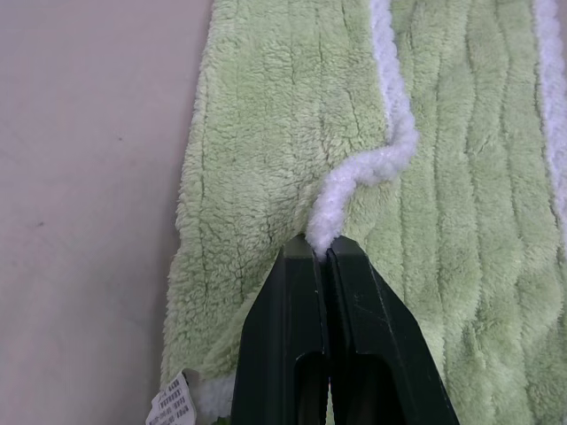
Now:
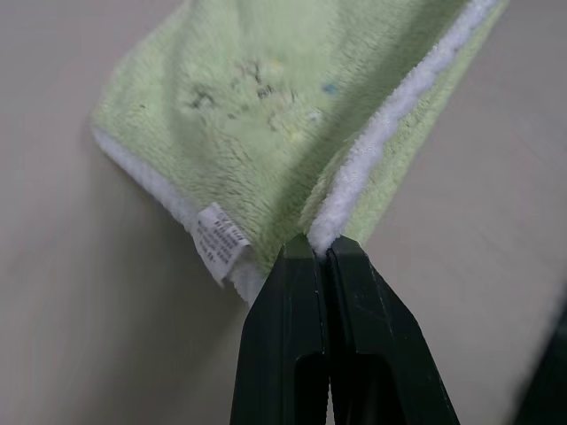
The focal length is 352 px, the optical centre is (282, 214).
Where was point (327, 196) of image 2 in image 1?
moved
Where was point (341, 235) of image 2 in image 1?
on the gripper
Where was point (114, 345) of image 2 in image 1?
out of view
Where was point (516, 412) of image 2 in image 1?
out of view
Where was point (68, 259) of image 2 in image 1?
out of view
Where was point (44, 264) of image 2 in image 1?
out of view
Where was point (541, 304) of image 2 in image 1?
out of view
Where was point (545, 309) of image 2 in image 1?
out of view
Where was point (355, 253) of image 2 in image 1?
on the gripper
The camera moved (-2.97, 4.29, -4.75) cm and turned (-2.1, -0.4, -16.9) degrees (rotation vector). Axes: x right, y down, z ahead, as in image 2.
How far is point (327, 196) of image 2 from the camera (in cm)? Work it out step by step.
In image 1: it moved, so can't triangulate
Depth ≈ 9.2 cm
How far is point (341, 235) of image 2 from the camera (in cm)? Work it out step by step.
In image 1: it moves with the camera, so can't triangulate
Depth ≈ 8.7 cm
